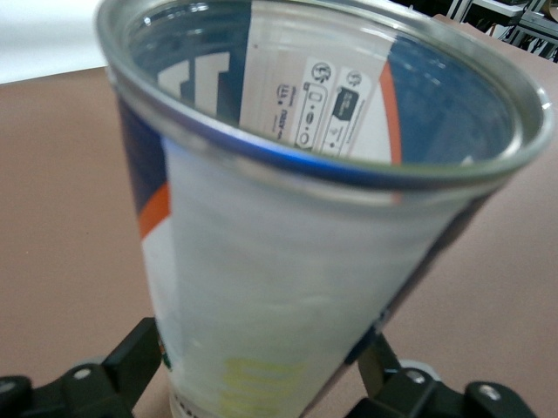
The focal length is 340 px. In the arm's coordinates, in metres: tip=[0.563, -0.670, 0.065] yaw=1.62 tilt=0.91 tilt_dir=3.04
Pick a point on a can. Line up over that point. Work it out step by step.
Can: pixel (296, 219)
Going straight down, the gripper lands at: (247, 387)
Error right in the picture ≈ -0.005 m (measured in the arm's xy plane; from this camera angle, the point appears right of the landing spot)
Error up in the picture ≈ -0.027 m (measured in the arm's xy plane; from this camera angle, the point appears above the landing spot)
Picture right, in the arm's axes = (cos(yaw), sin(yaw)) = (cos(1.62), sin(1.62)) = (-0.049, 0.999)
Picture up, in the arm's axes = (-sin(yaw), cos(yaw)) = (-0.999, -0.049)
Move = error right × picture right + error up × picture up = -0.005 × (-0.049, 0.999) + (-0.027) × (-0.999, -0.049) = (0.027, -0.004) m
Goal = tip + move = (0.563, -0.670) + (0.027, -0.004) = (0.590, -0.674) m
Length of the move = √(0.027² + (-0.004)²) = 0.027 m
Already lined up (within 0.02 m)? 0.027 ≥ 0.02, so no
